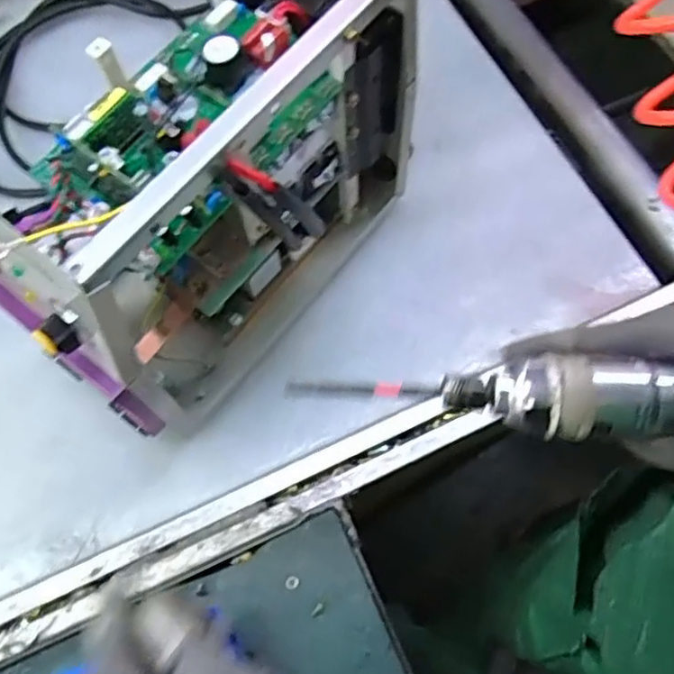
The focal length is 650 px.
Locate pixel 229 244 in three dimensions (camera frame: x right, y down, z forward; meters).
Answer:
(-0.081, -0.069, 0.488)

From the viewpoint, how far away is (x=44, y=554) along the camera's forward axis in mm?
497

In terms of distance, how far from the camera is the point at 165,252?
14.75 inches

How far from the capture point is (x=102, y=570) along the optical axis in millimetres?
495

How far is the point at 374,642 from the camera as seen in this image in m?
0.452

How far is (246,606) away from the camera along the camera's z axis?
46.2 cm

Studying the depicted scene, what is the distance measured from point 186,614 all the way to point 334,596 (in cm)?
16.2

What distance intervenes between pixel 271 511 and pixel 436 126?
38.4cm

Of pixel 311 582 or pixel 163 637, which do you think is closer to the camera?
pixel 163 637

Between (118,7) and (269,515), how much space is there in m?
0.553

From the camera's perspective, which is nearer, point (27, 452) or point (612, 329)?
point (612, 329)

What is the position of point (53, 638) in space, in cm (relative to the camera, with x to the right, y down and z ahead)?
(-20.1, 21.3, 46.9)

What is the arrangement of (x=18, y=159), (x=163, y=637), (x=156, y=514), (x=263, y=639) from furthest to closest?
(x=18, y=159) → (x=156, y=514) → (x=263, y=639) → (x=163, y=637)

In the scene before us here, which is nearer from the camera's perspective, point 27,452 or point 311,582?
point 311,582

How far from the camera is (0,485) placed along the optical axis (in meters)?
0.516

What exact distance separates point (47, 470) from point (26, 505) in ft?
0.097

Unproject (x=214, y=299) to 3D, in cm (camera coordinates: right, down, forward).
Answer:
(-8.9, -2.7, 47.1)

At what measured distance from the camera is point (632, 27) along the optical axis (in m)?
0.411

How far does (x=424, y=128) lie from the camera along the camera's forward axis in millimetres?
621

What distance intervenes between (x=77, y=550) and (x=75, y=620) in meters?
0.049

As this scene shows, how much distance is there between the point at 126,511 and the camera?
0.507 metres

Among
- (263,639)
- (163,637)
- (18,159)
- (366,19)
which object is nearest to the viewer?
(163,637)

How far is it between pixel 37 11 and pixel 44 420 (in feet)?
1.529
